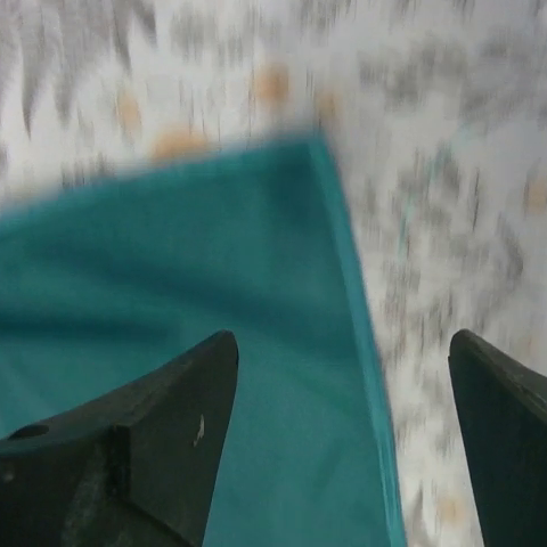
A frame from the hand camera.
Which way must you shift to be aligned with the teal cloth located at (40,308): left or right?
left

